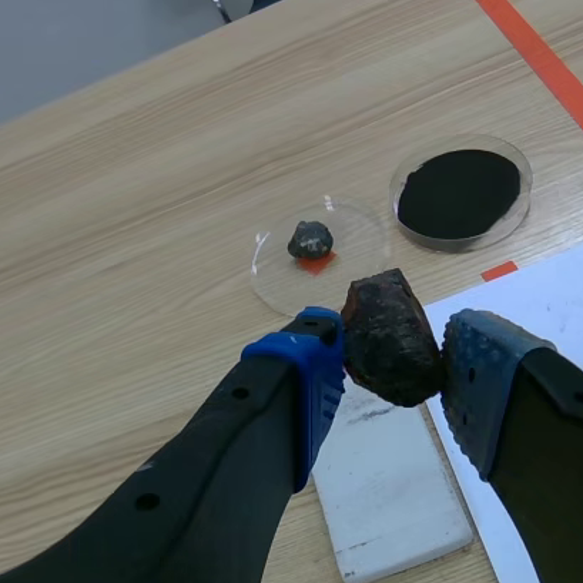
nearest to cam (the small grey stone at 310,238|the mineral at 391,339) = mineral
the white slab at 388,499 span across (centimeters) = 6.2
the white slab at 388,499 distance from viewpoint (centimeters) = 26.5
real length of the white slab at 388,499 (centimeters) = 9.3
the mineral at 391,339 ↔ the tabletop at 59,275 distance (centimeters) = 36.8
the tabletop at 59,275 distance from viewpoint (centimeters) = 42.3
